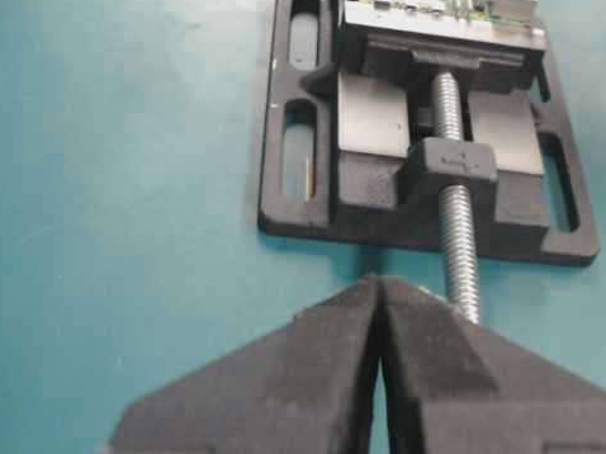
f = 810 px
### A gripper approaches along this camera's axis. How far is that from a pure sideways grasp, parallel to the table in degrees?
49

